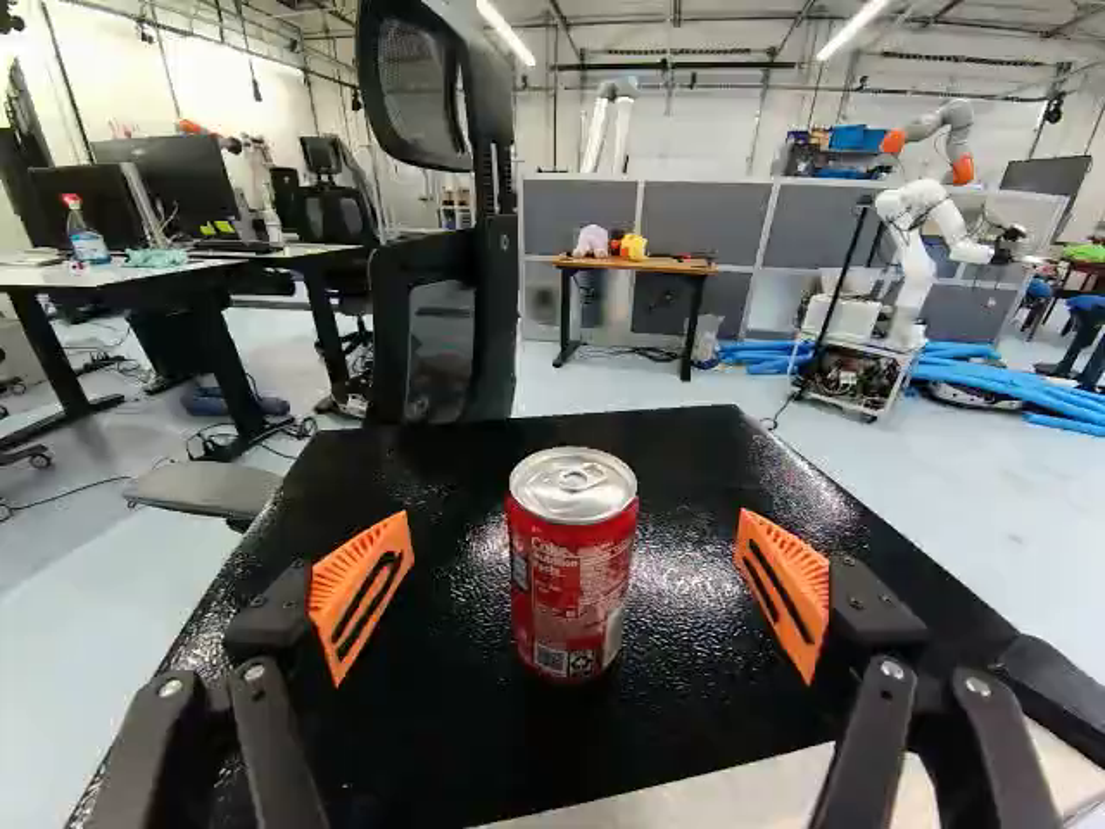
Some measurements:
From end to end, how long is the red drink can? Roughly is fine.
4in.

Jaw opening for the red drink can? Roughly is fine.
2in.

Give the depth of the red drink can relative to the camera. Roughly is fine.
7in.

